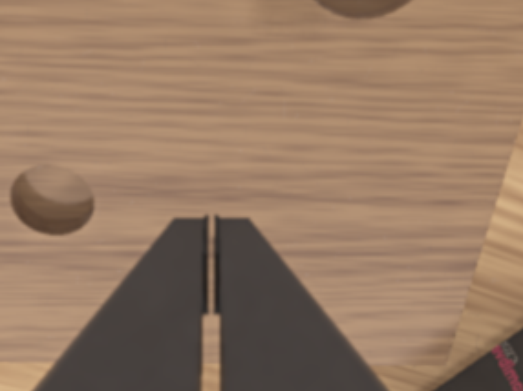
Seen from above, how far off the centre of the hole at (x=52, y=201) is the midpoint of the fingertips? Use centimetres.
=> 4.7 centimeters
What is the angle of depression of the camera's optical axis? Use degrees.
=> 58 degrees
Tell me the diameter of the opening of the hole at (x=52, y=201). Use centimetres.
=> 2.3 centimeters
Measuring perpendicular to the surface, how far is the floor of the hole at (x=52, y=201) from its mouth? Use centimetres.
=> 0.8 centimeters
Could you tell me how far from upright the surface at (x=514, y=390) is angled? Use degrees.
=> 0 degrees
